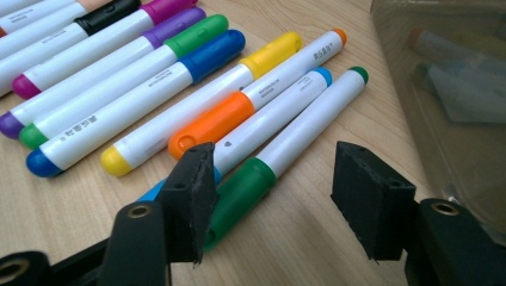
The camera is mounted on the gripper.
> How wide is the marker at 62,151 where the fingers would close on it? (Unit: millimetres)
Side to side, the width of the marker at 62,151 is about 14 mm.
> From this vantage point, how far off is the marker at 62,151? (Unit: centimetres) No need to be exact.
The z-distance from the camera to the marker at 62,151 is 12 cm.
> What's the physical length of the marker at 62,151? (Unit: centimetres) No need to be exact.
The length of the marker at 62,151 is about 13 cm.
